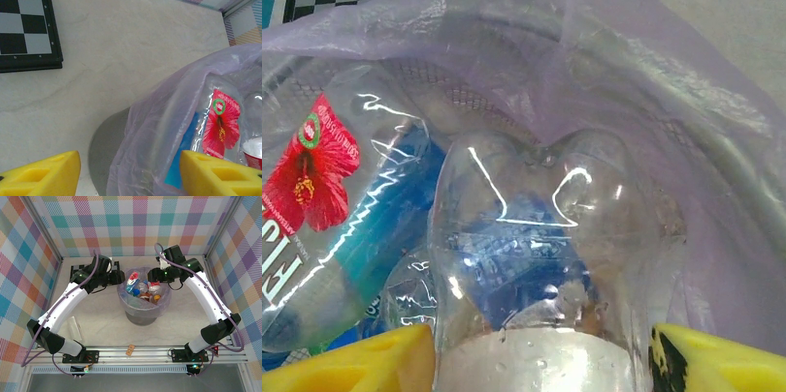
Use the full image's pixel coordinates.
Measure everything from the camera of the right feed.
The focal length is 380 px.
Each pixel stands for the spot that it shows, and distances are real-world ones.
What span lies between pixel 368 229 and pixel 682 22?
332 millimetres

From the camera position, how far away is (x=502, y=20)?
0.325ft

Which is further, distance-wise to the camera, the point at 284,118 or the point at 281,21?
the point at 281,21

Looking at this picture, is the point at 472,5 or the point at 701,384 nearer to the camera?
the point at 701,384

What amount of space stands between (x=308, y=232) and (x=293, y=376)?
80mm

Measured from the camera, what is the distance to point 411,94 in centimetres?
13.1

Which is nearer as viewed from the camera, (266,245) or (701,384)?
(701,384)

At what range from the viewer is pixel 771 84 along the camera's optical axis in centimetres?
31.8

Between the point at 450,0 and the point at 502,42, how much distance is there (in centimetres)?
1.7

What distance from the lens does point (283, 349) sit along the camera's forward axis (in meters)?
0.16

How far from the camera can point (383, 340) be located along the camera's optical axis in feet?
0.27

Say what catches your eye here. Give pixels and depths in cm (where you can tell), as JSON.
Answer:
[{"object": "clear bottle", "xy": [539, 257]}, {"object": "red-flower bottle", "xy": [317, 209], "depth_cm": 13.4}]

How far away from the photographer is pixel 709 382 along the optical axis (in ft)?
0.20

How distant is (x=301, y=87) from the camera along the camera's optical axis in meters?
0.14

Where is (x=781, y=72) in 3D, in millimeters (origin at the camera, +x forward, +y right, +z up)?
(316, 219, 106)

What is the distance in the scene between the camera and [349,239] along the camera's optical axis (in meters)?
0.13

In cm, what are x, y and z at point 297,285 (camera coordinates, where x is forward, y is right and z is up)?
(13.9, -8.2, -3.3)

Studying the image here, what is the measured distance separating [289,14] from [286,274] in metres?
0.54
